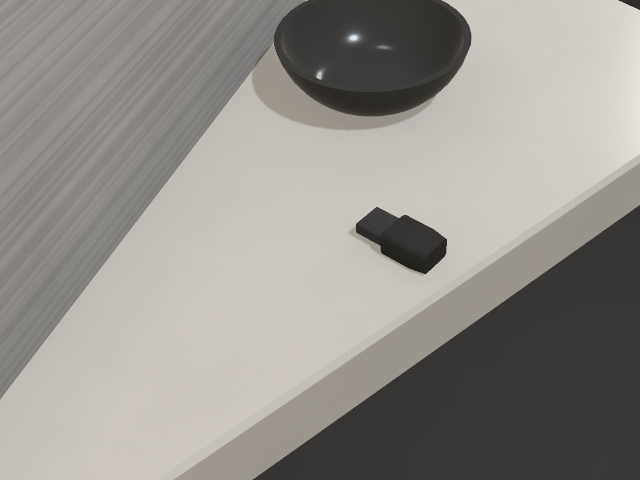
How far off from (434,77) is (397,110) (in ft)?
0.07

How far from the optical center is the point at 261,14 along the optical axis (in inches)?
17.17

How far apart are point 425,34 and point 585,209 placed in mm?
109

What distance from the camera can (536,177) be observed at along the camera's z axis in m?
0.38

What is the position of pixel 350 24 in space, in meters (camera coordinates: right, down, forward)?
(0.013, -0.095, 0.439)

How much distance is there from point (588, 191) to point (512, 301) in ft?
3.74

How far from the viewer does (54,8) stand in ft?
0.96

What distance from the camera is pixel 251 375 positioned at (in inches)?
12.37

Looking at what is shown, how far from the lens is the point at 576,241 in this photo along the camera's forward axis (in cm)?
38.5

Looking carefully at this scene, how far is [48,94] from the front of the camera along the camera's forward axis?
0.30 meters

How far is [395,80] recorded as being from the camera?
423 millimetres

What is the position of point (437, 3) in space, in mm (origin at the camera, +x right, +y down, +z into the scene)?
(50, -101, 424)

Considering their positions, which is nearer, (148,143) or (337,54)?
(148,143)

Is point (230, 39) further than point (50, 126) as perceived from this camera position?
Yes

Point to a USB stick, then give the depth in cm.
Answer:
[404, 239], 34.2 cm

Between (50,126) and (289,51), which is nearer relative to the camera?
(50,126)

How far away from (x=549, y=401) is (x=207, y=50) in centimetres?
106.6

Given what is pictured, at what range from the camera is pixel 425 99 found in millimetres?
394
